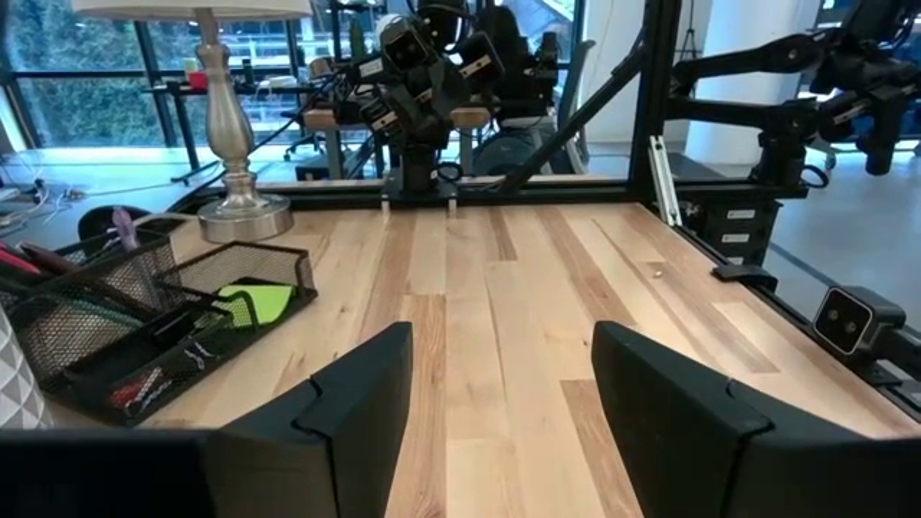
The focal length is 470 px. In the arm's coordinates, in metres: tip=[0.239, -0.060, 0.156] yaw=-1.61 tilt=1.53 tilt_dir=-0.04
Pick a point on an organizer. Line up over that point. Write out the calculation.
Organizer: at (130, 328)
Where the gripper would land: below the picture
Offset right in the picture ≈ -0.287 m
Offset up in the picture ≈ 0.239 m
Picture right, in the arm's axes = (cos(yaw), sin(yaw)) = (cos(-1.61), sin(-1.61)) = (-0.039, -0.999)
Picture up, in the arm's axes = (-sin(yaw), cos(yaw)) = (0.999, -0.039)
Move = offset right × picture right + offset up × picture up = -0.287 × (-0.039, -0.999) + 0.239 × (0.999, -0.039) = (0.250, 0.277) m
New position = tip + move = (0.239, -0.060) + (0.250, 0.277) = (0.489, 0.217) m
Length of the move = √(0.250² + 0.277²) = 0.373 m
Lined up to begin with (within 0.02 m)? 0.373 ≥ 0.02, so no
